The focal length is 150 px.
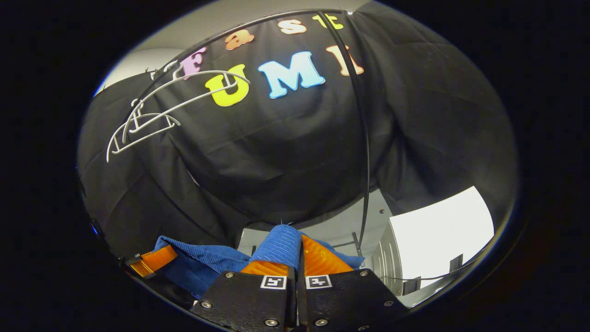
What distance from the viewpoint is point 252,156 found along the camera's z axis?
100.2cm

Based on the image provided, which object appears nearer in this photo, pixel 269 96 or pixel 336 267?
pixel 336 267

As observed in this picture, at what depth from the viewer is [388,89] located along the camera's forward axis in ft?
2.159

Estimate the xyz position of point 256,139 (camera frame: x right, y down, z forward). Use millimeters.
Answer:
(-266, -229, 926)

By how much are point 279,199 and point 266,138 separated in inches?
23.12

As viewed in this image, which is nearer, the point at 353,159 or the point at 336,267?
the point at 336,267

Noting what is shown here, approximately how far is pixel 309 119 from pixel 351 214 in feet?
3.095

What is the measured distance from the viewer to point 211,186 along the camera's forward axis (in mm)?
1121

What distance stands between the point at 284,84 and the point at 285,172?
679mm

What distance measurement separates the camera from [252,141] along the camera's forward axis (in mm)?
940

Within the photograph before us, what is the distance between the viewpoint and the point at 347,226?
3.574 ft

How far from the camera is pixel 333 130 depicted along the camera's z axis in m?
0.876

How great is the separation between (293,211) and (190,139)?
1.140m

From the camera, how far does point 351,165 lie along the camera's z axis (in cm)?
103.3

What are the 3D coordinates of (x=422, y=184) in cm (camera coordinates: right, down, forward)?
(88.0, 11.4, 74.2)

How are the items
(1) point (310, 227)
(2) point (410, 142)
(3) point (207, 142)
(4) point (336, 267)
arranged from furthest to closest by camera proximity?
(1) point (310, 227) > (3) point (207, 142) > (2) point (410, 142) > (4) point (336, 267)

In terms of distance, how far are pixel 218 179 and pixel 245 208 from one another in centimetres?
39.5

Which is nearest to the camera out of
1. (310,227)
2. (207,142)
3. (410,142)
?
(410,142)

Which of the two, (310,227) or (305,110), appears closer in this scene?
(305,110)

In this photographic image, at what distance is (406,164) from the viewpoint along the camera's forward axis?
864 millimetres

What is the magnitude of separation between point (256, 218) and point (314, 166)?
2.751ft

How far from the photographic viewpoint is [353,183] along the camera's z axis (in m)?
1.147

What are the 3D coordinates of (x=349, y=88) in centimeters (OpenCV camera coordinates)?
(32.5, -56.6, 74.1)
